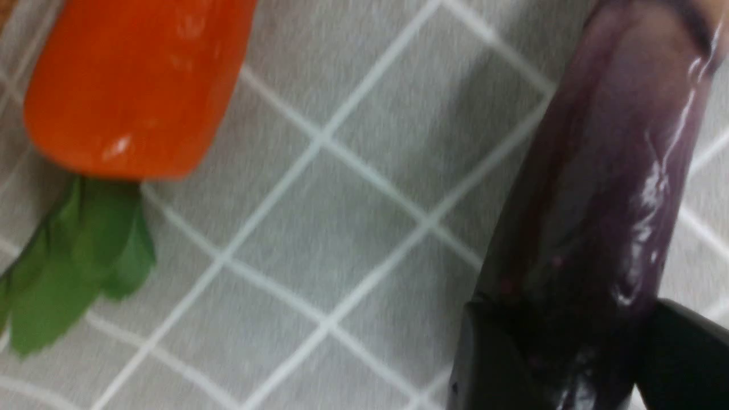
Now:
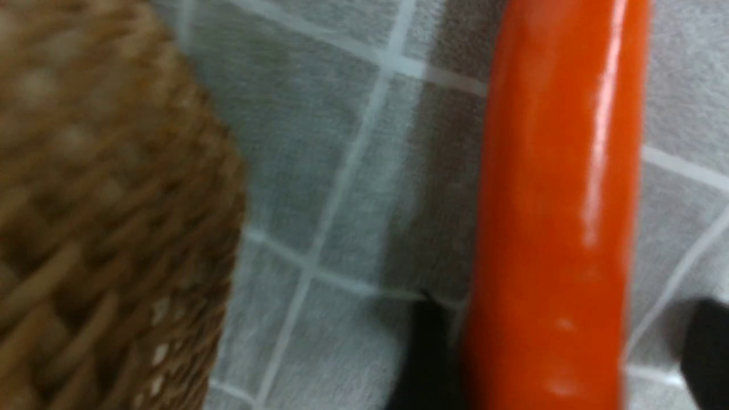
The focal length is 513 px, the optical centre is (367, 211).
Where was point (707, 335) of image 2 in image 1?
on the gripper
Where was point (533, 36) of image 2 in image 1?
out of view
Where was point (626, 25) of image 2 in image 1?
out of view
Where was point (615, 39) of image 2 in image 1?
out of view
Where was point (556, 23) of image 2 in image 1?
out of view
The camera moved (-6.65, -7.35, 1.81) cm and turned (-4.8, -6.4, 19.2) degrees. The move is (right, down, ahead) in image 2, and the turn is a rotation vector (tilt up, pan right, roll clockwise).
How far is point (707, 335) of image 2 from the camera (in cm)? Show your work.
Match in image 1: it moves with the camera, so can't triangulate
Depth ≈ 11.0 cm
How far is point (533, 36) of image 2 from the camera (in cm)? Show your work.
Match in image 1: out of view, so can't triangulate
Depth ≈ 8.6 cm
